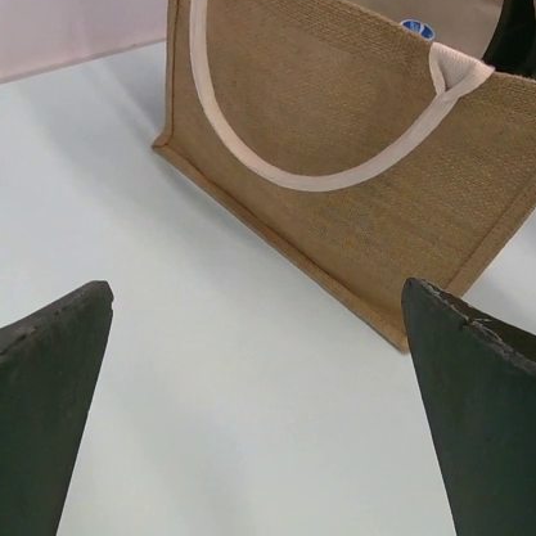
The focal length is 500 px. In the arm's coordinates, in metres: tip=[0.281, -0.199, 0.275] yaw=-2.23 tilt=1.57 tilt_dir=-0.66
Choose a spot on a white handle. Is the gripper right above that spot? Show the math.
White handle: pixel (458, 73)
Going straight down, the gripper lands at: (199, 491)
Offset right in the picture ~ 0.110 m
Offset up in the picture ~ 0.151 m
Picture right, in the arm's axes = (cos(yaw), sin(yaw)) = (cos(-2.23), sin(-2.23)) = (-0.612, -0.790)
Picture up, in the arm's axes = (-sin(yaw), cos(yaw)) = (0.790, -0.612)
Move = offset right * picture right + offset up * picture up = 0.110 * (-0.612, -0.790) + 0.151 * (0.790, -0.612) = (0.052, -0.179) m
Goal = tip + move = (0.281, -0.199) + (0.052, -0.179) = (0.333, -0.378) m
Length of the move = sqrt(0.052**2 + (-0.179)**2) = 0.186 m
Lined up (within 0.02 m)? 0.186 >= 0.02, so no
